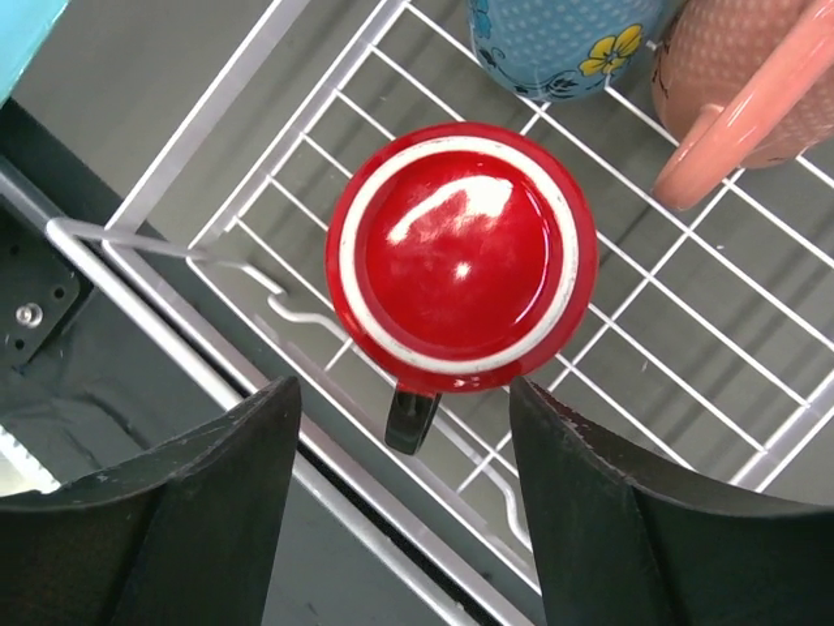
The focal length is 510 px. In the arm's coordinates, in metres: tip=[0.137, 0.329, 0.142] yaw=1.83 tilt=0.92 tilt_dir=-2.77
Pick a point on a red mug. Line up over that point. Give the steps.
Red mug: pixel (461, 247)
Going straight down, the gripper lands at: (407, 384)
Error right in the image ≈ 0.017 m
Error up in the image ≈ 0.041 m
Image right, in the arm's axes = (cos(yaw), sin(yaw)) = (cos(1.83), sin(1.83)) = (-0.256, 0.967)
Image up, in the arm's axes = (-sin(yaw), cos(yaw)) = (-0.967, -0.256)
Move = error right × image right + error up × image up = 0.017 × (-0.256, 0.967) + 0.041 × (-0.967, -0.256) = (-0.044, 0.006) m
Goal = tip + move = (0.137, 0.329) + (-0.044, 0.006) = (0.093, 0.335) m
Distance to move = √((-0.044)² + 0.006²) = 0.044 m
Lined up before the move (within 0.02 m)? 0.044 ≥ 0.02, so no
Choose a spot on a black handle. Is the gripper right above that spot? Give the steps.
Black handle: pixel (412, 411)
Going straight down, the gripper lands at: (407, 384)
Error right in the image ≈ -0.001 m
Error up in the image ≈ -0.012 m
Image right, in the arm's axes = (cos(yaw), sin(yaw)) = (cos(1.83), sin(1.83)) = (-0.256, 0.967)
Image up, in the arm's axes = (-sin(yaw), cos(yaw)) = (-0.967, -0.256)
Move = error right × image right + error up × image up = -0.001 × (-0.256, 0.967) + (-0.012) × (-0.967, -0.256) = (0.012, 0.002) m
Goal = tip + move = (0.137, 0.329) + (0.012, 0.002) = (0.149, 0.331) m
Distance to move = √(0.012² + 0.002²) = 0.012 m
Lined up (within 0.02 m)? 0.012 < 0.02, so yes
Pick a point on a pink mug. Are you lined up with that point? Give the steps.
Pink mug: pixel (757, 78)
Going straight down, the gripper lands at: (407, 384)
Error right in the image ≈ 0.100 m
Error up in the image ≈ 0.088 m
Image right, in the arm's axes = (cos(yaw), sin(yaw)) = (cos(1.83), sin(1.83)) = (-0.256, 0.967)
Image up, in the arm's axes = (-sin(yaw), cos(yaw)) = (-0.967, -0.256)
Move = error right × image right + error up × image up = 0.100 × (-0.256, 0.967) + 0.088 × (-0.967, -0.256) = (-0.111, 0.074) m
Goal = tip + move = (0.137, 0.329) + (-0.111, 0.074) = (0.026, 0.403) m
Distance to move = √((-0.111)² + 0.074²) = 0.133 m
Lined up (within 0.02 m)? 0.133 ≥ 0.02, so no
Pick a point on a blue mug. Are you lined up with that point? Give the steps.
Blue mug: pixel (551, 51)
Going straight down, the gripper lands at: (407, 384)
Error right in the image ≈ 0.049 m
Error up in the image ≈ 0.121 m
Image right, in the arm's axes = (cos(yaw), sin(yaw)) = (cos(1.83), sin(1.83)) = (-0.256, 0.967)
Image up, in the arm's axes = (-sin(yaw), cos(yaw)) = (-0.967, -0.256)
Move = error right × image right + error up × image up = 0.049 × (-0.256, 0.967) + 0.121 × (-0.967, -0.256) = (-0.130, 0.016) m
Goal = tip + move = (0.137, 0.329) + (-0.130, 0.016) = (0.007, 0.345) m
Distance to move = √((-0.130)² + 0.016²) = 0.131 m
Lined up (within 0.02 m)? 0.131 ≥ 0.02, so no
